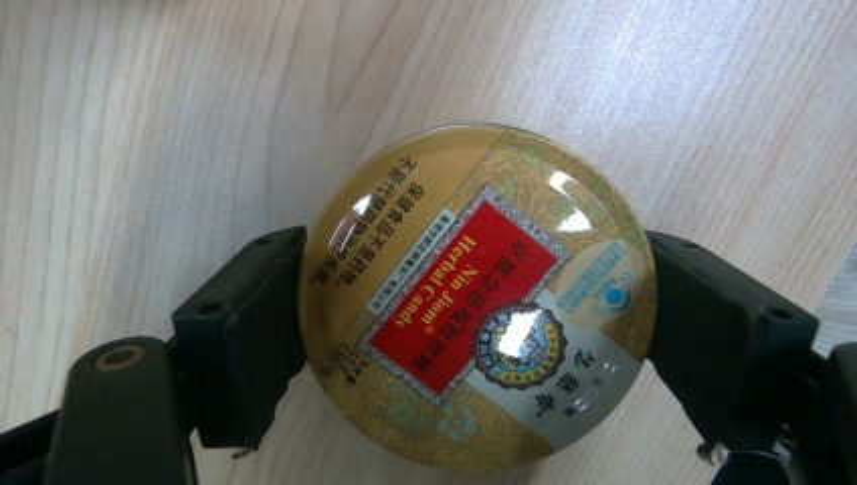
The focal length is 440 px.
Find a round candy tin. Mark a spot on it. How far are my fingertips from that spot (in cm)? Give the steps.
Where the fingertips would meet: pixel (465, 272), depth ≈ 11.4 cm
Round candy tin: pixel (478, 271), depth ≈ 7.5 cm
Ahead = object depth - fingertip depth = 7.5 - 11.4 = -3.9 cm
Right of the fingertips ≈ -0.1 cm
Down from the fingertips ≈ -0.3 cm
Straight-line distance = √(ahead² + right² + down²) = √((-3.9)² + (-0.1)² + (-0.3)²) = 3.9 cm
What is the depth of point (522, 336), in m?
0.077
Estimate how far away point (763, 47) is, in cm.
9.6
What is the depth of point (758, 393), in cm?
6.6
